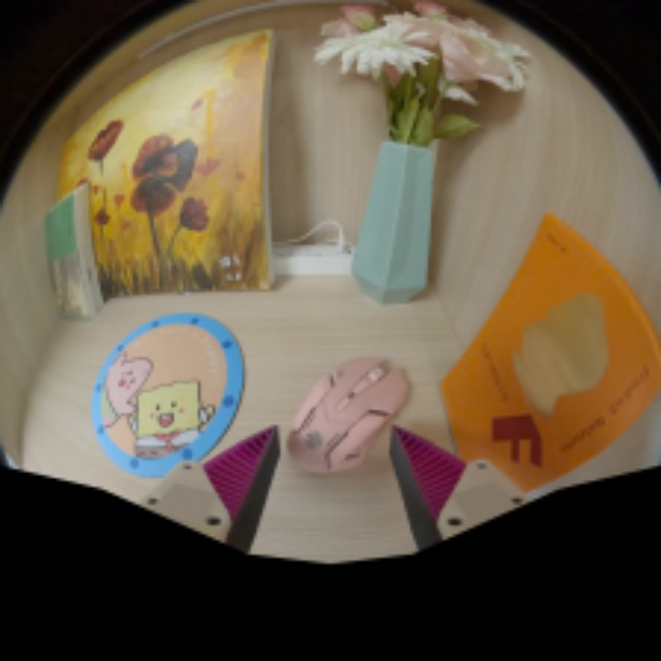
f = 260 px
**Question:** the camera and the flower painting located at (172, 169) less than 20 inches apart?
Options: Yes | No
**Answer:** Yes

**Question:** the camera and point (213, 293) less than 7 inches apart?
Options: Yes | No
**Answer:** No

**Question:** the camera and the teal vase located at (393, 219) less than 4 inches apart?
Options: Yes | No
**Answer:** No

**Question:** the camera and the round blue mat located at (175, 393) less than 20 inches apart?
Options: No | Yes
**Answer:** Yes

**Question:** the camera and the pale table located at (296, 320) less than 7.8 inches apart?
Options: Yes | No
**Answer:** No

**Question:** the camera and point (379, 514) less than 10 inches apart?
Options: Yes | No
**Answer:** Yes

